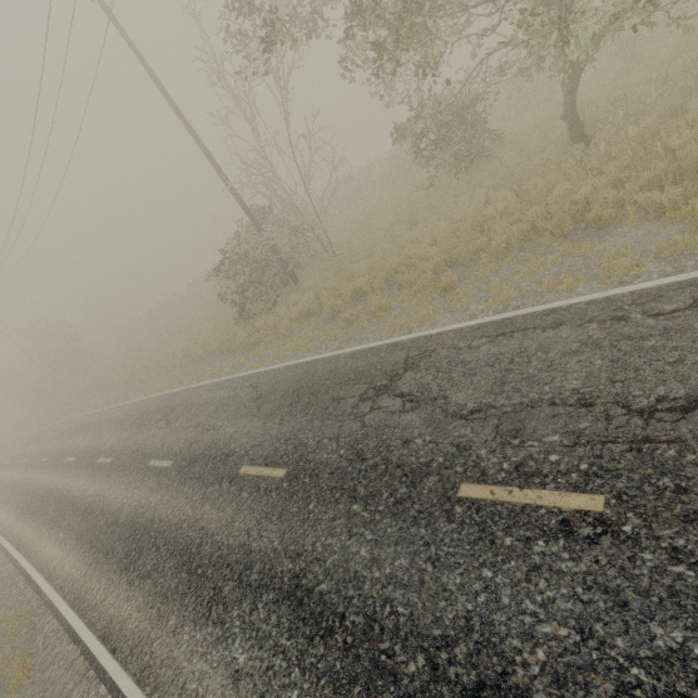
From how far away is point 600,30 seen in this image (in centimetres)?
703

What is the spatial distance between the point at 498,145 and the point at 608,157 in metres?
6.41

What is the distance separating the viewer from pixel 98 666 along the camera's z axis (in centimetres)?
629

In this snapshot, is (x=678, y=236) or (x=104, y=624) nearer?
(x=678, y=236)

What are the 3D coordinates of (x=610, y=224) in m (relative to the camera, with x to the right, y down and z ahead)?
(4.95, -2.32, 7.80)

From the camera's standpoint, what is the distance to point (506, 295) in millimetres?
7831

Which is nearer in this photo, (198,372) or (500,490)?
(500,490)

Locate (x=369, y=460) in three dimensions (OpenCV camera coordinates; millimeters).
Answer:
(306, 1737, 6120)

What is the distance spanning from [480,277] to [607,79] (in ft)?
34.7

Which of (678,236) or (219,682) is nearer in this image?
(219,682)

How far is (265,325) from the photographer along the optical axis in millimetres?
14749

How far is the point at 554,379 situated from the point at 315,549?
3954 millimetres

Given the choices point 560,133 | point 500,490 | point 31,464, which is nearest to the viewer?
point 500,490

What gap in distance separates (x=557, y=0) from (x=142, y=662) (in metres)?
15.4

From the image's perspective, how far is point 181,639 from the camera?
18.3 ft

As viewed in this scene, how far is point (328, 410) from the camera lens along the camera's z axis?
7.99 meters

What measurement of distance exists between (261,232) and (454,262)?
8673mm

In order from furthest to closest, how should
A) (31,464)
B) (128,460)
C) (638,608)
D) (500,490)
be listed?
(31,464) → (128,460) → (500,490) → (638,608)

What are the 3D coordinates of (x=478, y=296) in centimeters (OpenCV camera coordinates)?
(270, -108, 853)

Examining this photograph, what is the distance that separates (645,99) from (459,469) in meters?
11.2

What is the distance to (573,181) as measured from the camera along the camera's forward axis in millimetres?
9363

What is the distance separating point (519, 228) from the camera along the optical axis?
9.25 m

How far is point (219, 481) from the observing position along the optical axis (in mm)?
8274
